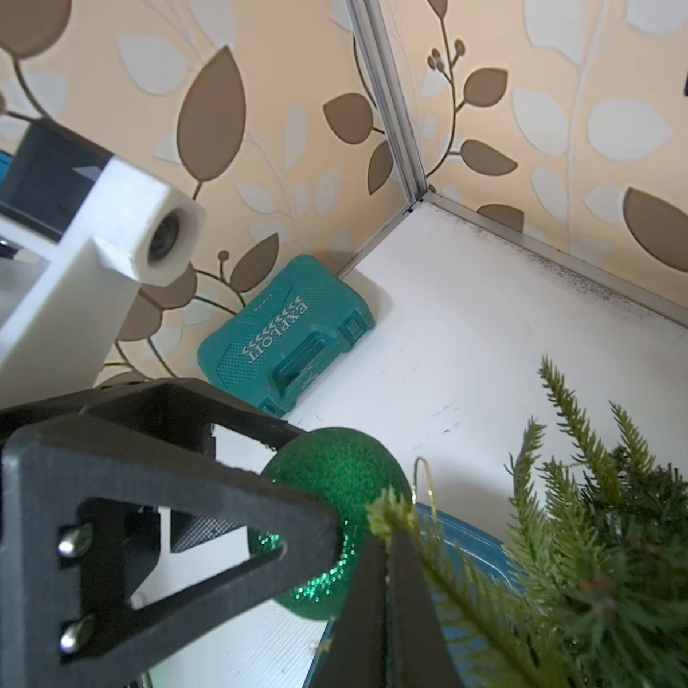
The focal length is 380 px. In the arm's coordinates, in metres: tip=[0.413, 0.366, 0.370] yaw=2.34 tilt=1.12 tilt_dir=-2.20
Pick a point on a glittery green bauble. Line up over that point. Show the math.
Glittery green bauble: pixel (337, 464)
Where the gripper would land: (499, 618)
Gap right in the image ≈ -0.018 m
Gap up in the image ≈ 0.026 m
Image right, in the arm's axes = (cos(yaw), sin(yaw)) = (cos(2.34), sin(2.34)) = (-0.696, 0.718)
Image up, in the arm's axes = (-sin(yaw), cos(yaw)) = (-0.718, -0.696)
Move = gap right × image right + gap up × image up = -0.018 × (-0.696, 0.718) + 0.026 × (-0.718, -0.696) = (-0.006, -0.031) m
Target = tip + move = (0.413, 0.366) + (-0.006, -0.031) = (0.407, 0.335) m
Length of the move = √((-0.006)² + (-0.031)²) = 0.032 m
Lined up before moving (within 0.02 m)? 0.032 ≥ 0.02, so no
